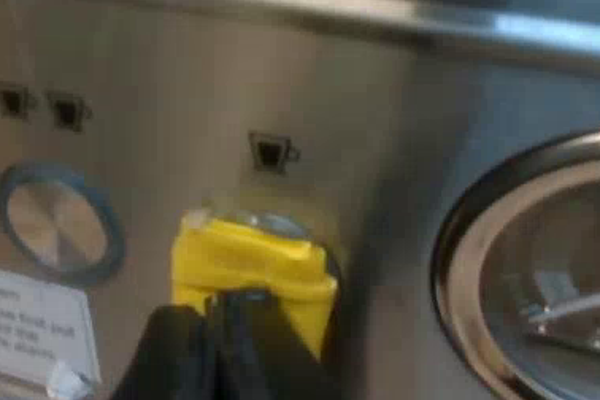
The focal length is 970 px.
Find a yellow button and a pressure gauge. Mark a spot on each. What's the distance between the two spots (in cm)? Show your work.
Yellow button: pixel (253, 257), depth: about 12.8 cm
Pressure gauge: pixel (586, 286), depth: about 12.0 cm
Gap across the image: about 4.0 cm
Depth gap = 12.8 - 12.0 = 0.8 cm
Straight-line distance = sqrt(gap across the image^2 + depth gap^2) = sqrt(4.0^2 + 0.8^2) = 4.1 cm
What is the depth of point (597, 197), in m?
0.112
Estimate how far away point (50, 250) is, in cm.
14.6
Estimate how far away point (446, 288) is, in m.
0.124
